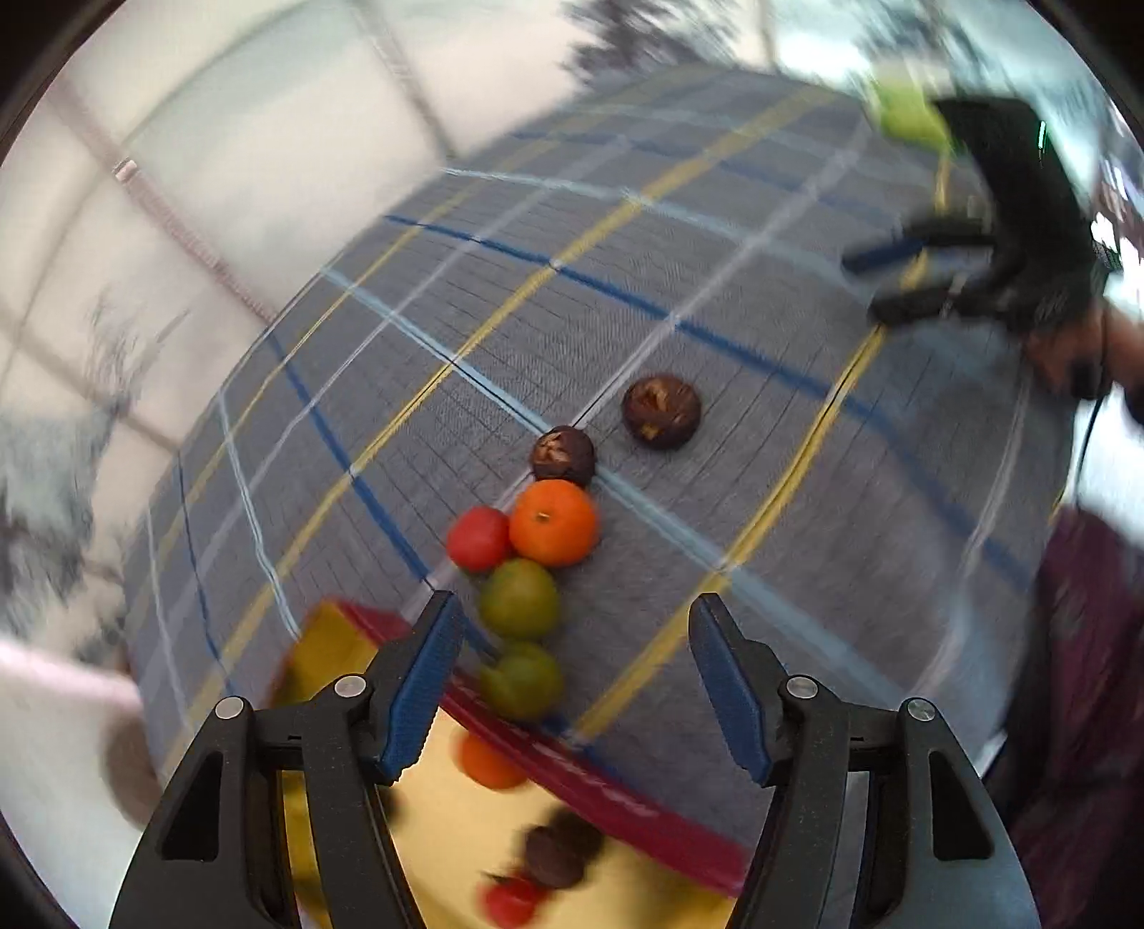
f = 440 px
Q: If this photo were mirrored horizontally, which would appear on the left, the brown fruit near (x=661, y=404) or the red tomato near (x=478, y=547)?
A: the brown fruit
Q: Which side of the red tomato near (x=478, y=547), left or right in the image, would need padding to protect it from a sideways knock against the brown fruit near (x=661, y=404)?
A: right
